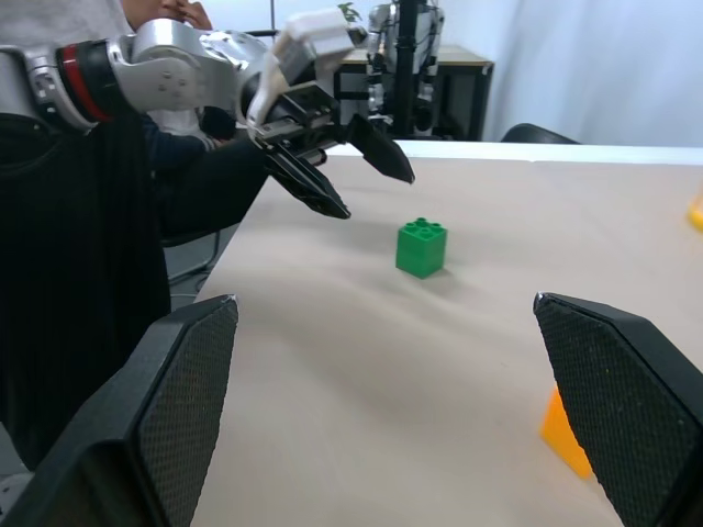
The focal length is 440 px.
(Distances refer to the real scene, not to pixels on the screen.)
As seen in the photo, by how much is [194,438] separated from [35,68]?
348 mm

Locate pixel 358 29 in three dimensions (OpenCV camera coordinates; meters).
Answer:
(0.009, -0.170, 0.314)

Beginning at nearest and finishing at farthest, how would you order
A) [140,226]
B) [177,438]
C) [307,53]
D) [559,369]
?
[177,438]
[559,369]
[307,53]
[140,226]

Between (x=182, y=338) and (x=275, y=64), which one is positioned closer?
(x=182, y=338)

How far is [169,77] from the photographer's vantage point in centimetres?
31.5

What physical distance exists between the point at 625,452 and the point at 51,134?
1.337ft

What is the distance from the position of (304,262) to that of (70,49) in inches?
9.34

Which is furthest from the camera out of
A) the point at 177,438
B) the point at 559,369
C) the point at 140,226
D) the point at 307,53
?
the point at 140,226

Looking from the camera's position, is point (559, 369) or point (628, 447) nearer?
point (628, 447)

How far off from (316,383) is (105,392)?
0.203 meters

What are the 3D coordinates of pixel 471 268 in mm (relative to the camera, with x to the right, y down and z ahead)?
(110, 5, 380)

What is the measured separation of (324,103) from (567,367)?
0.934ft

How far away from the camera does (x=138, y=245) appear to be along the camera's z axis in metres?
0.823

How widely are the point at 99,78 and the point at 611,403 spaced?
365mm

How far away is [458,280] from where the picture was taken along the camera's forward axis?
364 mm

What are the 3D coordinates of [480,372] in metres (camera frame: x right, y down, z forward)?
(0.084, 0.068, 0.269)

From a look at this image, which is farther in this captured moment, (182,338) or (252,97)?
(252,97)

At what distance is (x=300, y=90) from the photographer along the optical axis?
0.320 metres

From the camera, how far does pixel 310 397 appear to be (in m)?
0.248

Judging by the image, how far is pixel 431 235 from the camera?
355mm

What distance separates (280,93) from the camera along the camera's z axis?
1.036 feet

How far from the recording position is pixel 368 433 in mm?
227

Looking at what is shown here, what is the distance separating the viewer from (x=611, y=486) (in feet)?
0.242
